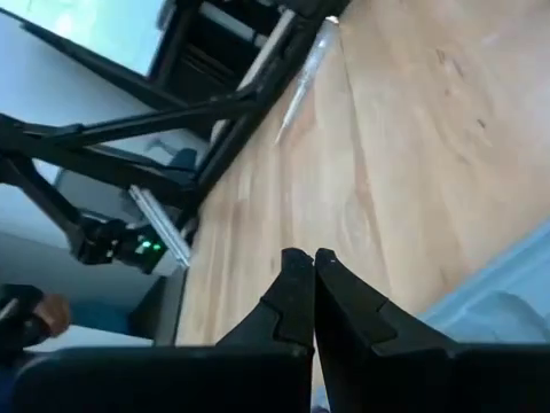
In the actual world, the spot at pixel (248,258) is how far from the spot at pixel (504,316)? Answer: 10.4 inches.
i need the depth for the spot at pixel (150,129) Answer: 18.9 inches.
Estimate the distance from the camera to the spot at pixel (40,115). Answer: 95.2 inches.
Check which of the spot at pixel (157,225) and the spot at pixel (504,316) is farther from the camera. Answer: The spot at pixel (157,225).
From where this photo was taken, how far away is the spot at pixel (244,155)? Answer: 19.0 inches.
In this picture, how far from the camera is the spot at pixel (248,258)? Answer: 14.2 inches.
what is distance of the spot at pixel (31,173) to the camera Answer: 26.1 inches.
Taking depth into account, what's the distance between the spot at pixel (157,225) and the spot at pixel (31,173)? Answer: 11.5 inches.
